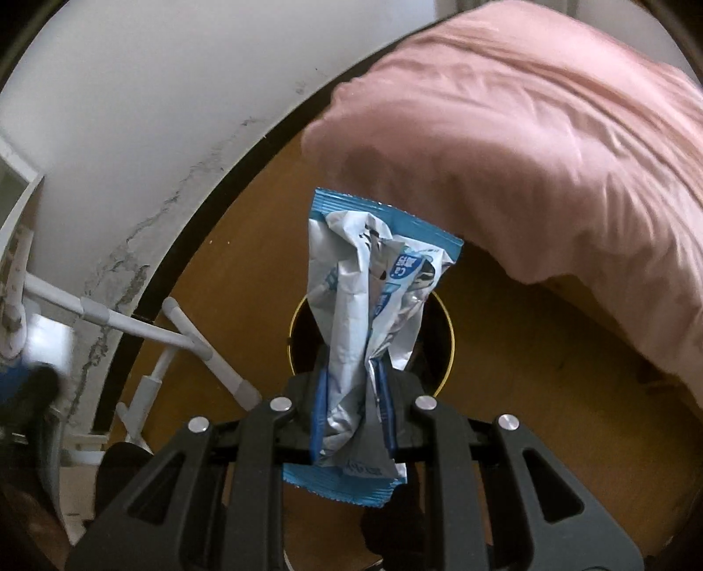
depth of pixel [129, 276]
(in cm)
Approximately 65.9 cm
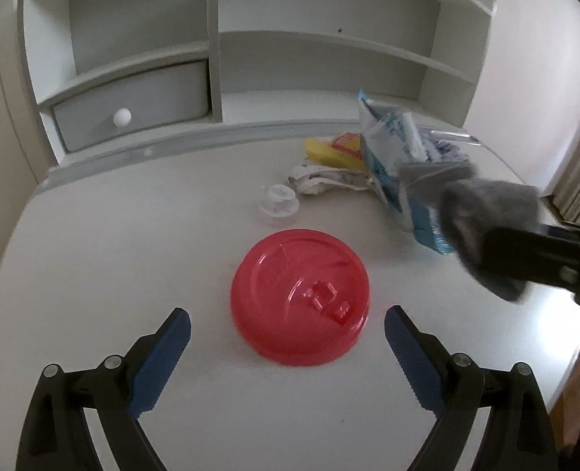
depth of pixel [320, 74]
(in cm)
Approximately 41.4 cm
